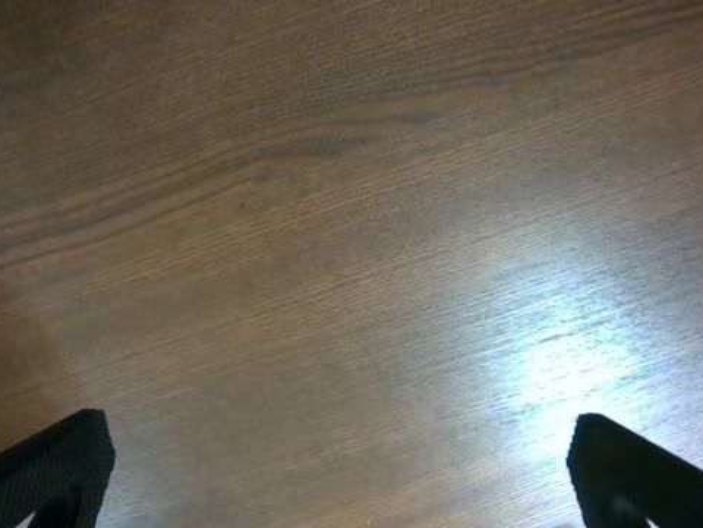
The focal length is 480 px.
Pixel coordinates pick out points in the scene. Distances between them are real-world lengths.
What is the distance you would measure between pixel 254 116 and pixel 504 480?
0.938 feet

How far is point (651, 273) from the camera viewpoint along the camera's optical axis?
0.972ft

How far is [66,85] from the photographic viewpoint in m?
0.247

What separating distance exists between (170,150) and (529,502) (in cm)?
32.8

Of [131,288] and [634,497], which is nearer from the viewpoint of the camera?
[634,497]

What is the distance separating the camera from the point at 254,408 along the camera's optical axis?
300 mm

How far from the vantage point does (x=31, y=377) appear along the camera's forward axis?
285 mm

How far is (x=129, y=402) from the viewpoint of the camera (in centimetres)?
29.4

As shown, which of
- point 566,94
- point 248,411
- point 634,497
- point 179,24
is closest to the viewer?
point 634,497

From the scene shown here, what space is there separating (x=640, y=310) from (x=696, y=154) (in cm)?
9.7

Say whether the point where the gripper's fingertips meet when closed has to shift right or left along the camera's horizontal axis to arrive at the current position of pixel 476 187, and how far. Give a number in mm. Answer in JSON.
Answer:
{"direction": "right", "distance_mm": 74}

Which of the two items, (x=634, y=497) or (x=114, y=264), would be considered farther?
(x=114, y=264)

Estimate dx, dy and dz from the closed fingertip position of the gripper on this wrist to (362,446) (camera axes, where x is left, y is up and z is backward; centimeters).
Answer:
(-1.0, -8.5, -21.8)

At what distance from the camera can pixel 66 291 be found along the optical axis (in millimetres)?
274

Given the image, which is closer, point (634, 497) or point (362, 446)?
point (634, 497)

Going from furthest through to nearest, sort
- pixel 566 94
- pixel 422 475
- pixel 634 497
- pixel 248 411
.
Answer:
pixel 422 475 > pixel 248 411 > pixel 566 94 > pixel 634 497

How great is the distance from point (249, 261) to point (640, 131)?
9.35 inches

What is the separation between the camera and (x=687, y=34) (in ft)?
0.862

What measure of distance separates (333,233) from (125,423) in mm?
179

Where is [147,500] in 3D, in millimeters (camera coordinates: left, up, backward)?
(136, -158, -312)

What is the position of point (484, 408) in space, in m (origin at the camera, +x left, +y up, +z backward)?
(-0.086, -0.094, -0.312)

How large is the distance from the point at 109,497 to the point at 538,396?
0.954 feet

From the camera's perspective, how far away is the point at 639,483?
0.247ft

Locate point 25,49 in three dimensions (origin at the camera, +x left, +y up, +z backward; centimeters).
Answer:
(17.0, 11.2, -24.1)

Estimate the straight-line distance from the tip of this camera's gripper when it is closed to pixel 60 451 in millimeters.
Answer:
49

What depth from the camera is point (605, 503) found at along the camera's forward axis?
0.085 metres

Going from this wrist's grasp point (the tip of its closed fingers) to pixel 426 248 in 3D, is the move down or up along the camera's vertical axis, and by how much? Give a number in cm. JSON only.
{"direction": "up", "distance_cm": 4.4}
